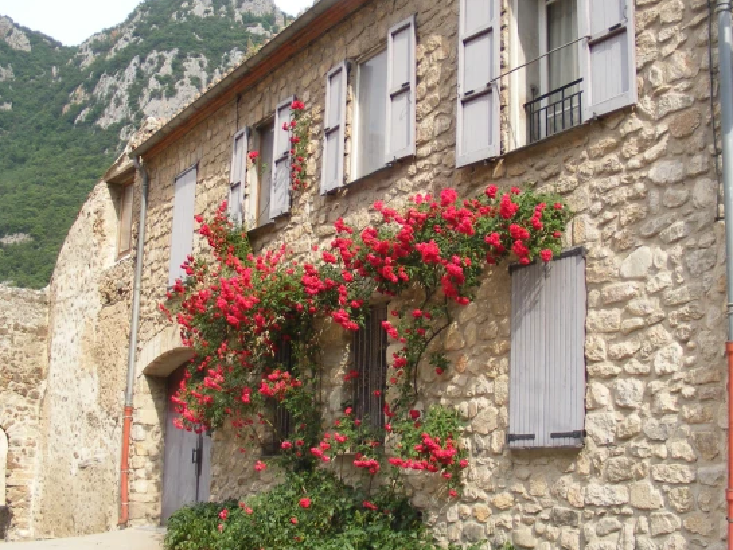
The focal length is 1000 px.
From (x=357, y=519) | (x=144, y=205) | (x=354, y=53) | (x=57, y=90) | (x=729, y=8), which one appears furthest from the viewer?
(x=57, y=90)

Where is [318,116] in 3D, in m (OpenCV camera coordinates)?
(-0.47, -1.56, 9.76)

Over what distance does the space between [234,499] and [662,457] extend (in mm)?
5652

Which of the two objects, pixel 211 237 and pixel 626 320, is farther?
pixel 211 237

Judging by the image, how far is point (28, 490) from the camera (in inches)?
660

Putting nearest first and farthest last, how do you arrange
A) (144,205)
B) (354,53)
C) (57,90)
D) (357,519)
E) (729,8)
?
(729,8) < (357,519) < (354,53) < (144,205) < (57,90)

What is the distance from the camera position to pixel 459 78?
24.7 feet

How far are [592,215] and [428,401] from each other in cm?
205

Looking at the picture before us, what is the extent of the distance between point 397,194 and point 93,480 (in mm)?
7699

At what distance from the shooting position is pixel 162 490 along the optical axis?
494 inches

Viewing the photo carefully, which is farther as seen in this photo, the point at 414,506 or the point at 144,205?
the point at 144,205

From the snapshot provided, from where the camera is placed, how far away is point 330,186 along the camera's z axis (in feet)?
30.0

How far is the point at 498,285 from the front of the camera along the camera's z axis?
7.12 meters

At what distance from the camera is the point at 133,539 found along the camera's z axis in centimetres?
1125

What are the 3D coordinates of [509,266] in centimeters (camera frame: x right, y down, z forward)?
(100, -6, 699)

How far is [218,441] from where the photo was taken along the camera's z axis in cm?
1093

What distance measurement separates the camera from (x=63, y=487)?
49.6ft

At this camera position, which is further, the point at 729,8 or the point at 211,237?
the point at 211,237

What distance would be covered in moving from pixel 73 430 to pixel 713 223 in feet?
38.4

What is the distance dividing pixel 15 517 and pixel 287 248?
943 cm

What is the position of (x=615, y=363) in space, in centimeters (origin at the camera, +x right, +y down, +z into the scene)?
(152, 54, 607)

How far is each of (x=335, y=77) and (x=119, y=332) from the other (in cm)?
594

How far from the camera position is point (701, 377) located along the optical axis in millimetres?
5528
